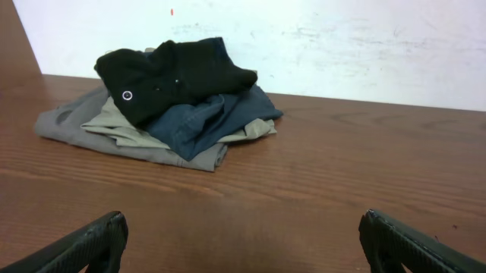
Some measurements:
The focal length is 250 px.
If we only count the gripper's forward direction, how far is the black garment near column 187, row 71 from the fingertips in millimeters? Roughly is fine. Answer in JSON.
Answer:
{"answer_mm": 333}
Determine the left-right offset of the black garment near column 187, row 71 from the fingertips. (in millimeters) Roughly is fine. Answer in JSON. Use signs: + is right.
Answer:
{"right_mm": -92}
